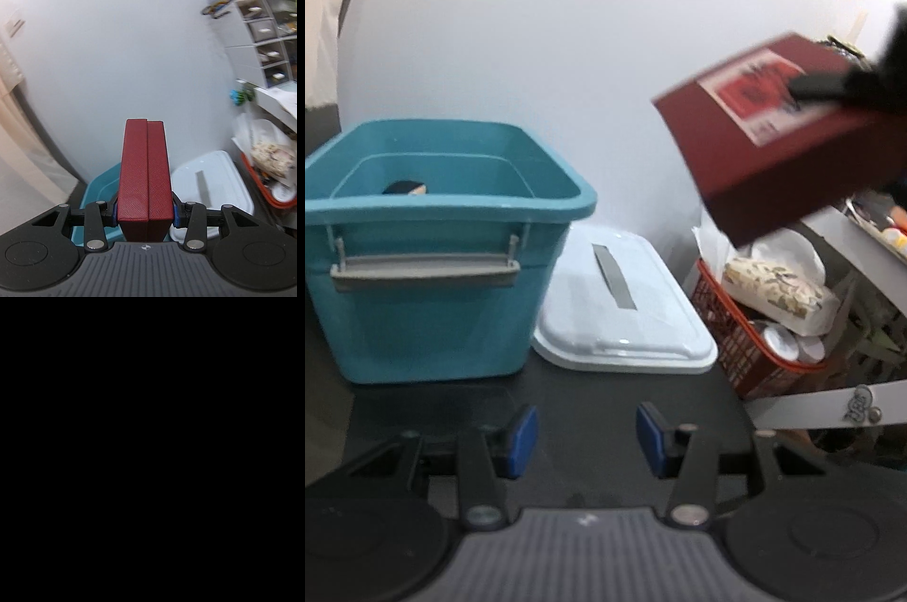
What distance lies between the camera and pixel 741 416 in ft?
1.030

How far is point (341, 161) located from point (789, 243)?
493 millimetres

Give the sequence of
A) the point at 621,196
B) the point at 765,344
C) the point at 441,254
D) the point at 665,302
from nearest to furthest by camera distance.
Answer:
the point at 441,254 < the point at 765,344 < the point at 665,302 < the point at 621,196

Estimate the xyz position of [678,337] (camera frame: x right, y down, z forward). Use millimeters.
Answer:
(74, 36, 350)

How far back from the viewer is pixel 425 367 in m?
0.225

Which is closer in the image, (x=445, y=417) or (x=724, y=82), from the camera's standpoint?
(x=724, y=82)

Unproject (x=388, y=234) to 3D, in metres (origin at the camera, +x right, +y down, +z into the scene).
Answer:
(-0.107, -0.035, 0.147)

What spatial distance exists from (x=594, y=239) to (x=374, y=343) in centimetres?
33.6

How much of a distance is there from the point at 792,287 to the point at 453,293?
34.2cm

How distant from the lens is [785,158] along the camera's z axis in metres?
0.117

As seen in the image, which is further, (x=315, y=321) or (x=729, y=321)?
(x=729, y=321)

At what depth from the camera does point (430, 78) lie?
13.36 inches

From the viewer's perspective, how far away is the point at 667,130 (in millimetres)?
456

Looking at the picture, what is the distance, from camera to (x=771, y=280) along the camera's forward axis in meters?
0.377

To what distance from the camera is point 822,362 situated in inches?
14.67

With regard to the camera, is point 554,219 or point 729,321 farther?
point 729,321

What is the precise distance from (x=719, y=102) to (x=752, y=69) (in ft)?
0.106

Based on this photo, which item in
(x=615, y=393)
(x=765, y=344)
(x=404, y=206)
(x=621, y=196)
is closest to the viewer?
(x=404, y=206)

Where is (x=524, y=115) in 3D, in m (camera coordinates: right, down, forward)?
(-0.103, -0.245, 0.406)

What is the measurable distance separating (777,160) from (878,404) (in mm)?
280

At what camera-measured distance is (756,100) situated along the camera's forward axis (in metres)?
0.134

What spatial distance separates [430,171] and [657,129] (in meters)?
0.309

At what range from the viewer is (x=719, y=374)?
357 millimetres
